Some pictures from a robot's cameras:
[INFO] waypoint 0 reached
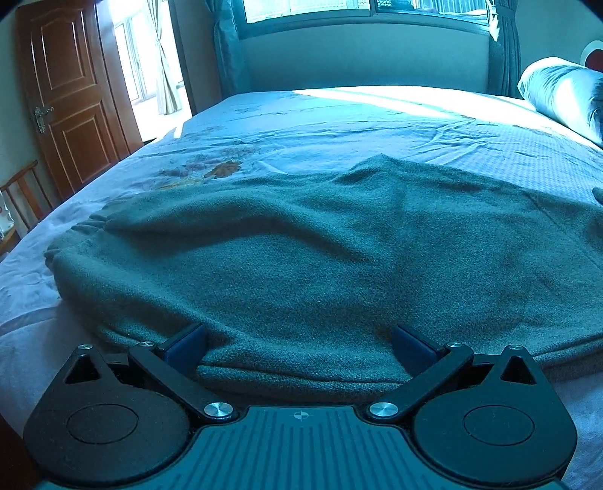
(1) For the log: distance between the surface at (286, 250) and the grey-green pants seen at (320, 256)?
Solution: 2.5 cm
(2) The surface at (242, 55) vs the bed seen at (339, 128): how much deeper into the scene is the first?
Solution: 86.2 cm
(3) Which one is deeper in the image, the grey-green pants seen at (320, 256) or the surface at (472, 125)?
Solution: the surface at (472, 125)
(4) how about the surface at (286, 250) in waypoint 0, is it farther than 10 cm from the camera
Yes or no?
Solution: yes
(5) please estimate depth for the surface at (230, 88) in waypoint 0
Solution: 137.8 cm
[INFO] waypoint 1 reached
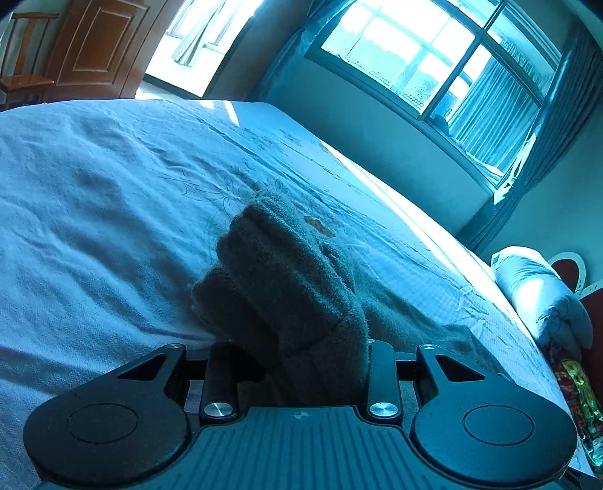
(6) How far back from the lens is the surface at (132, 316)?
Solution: 13.1 cm
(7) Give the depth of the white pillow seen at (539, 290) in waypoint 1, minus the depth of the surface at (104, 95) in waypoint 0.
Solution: -67.6 cm
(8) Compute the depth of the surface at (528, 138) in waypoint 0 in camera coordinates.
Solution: 39.0 cm
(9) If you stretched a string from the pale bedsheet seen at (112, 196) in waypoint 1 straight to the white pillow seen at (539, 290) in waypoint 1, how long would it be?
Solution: 129.0 cm
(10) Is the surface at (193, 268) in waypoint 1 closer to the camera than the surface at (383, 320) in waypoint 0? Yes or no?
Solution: no
